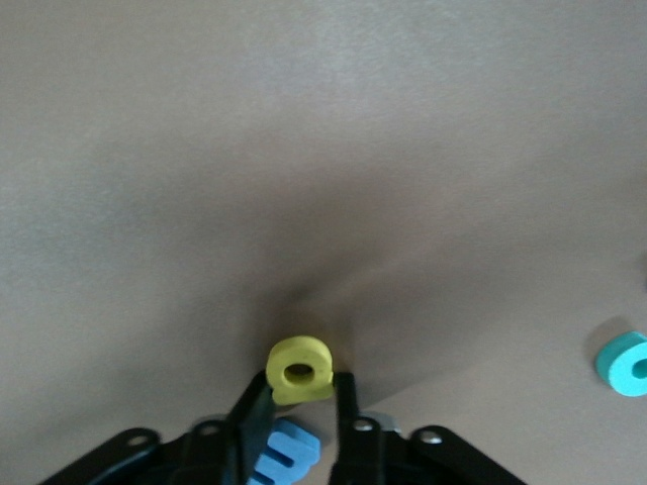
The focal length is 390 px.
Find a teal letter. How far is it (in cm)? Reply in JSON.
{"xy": [627, 363], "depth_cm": 15.0}
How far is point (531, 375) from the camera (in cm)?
15.8
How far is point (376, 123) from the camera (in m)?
0.125
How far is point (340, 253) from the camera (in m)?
0.138
